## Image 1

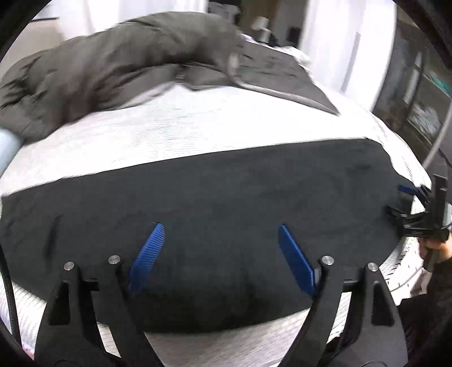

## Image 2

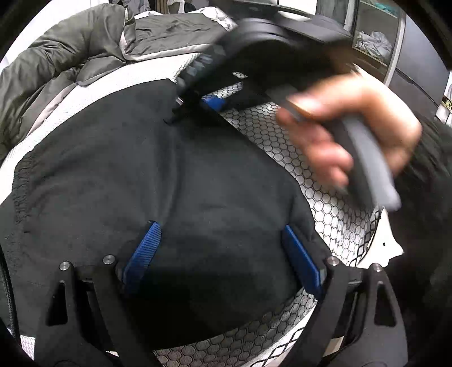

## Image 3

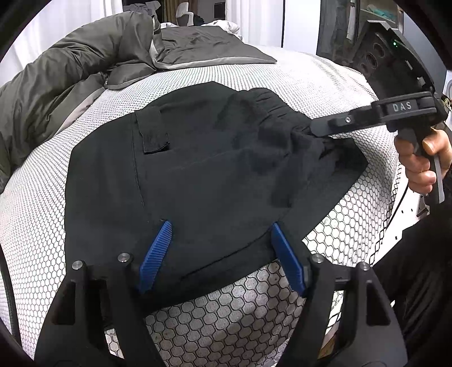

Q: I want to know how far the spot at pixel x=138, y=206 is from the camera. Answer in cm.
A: 15.3
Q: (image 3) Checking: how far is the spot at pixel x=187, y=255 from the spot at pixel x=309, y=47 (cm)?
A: 237.9
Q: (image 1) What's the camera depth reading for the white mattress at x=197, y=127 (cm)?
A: 41.9
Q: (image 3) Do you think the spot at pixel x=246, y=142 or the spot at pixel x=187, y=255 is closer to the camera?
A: spot at pixel x=187, y=255
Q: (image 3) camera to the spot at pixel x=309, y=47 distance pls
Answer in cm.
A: 144.4
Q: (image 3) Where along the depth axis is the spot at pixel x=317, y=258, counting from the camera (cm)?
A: 7.4
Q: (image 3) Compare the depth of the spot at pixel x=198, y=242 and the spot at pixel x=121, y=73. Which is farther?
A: spot at pixel x=121, y=73
